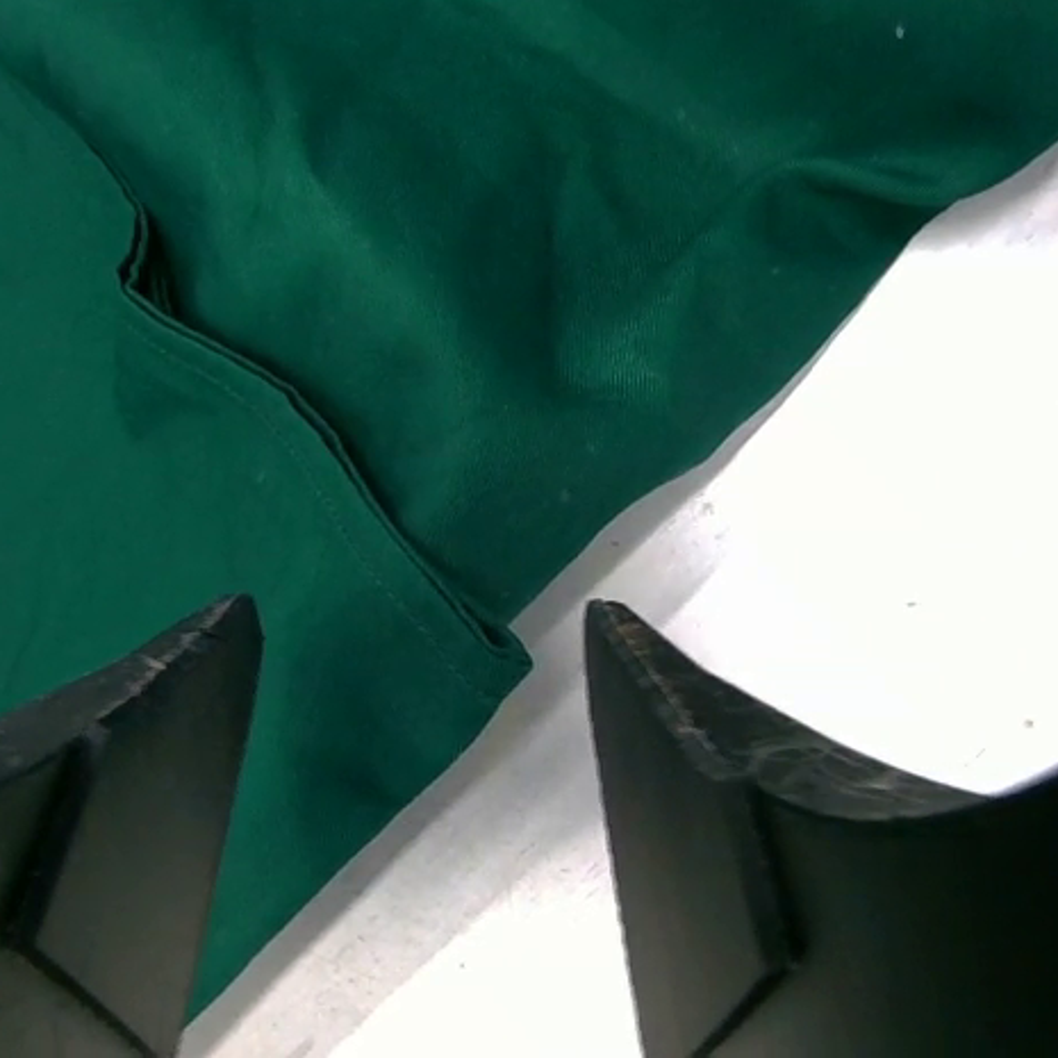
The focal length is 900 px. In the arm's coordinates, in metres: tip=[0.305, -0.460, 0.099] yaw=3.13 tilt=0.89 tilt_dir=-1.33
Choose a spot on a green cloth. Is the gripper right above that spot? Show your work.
Green cloth: at (490, 237)
Where the gripper would land: (438, 612)
Gap right in the picture ≈ 0.005 m
Gap up in the picture ≈ 0.071 m
Picture right, in the arm's axes = (cos(yaw), sin(yaw)) = (cos(3.13), sin(3.13)) = (-1.000, 0.012)
Picture up, in the arm's axes = (-sin(yaw), cos(yaw)) = (-0.012, -1.000)
Move = gap right · picture right + gap up · picture up = 0.005 · (-1.000, 0.012) + 0.071 · (-0.012, -1.000) = (-0.006, -0.071) m
New position = tip + move = (0.305, -0.460) + (-0.006, -0.071) = (0.299, -0.531) m
Length of the move = √((-0.006)² + (-0.071)²) = 0.071 m
Lined up (within 0.02 m)? 0.071 ≥ 0.02, so no
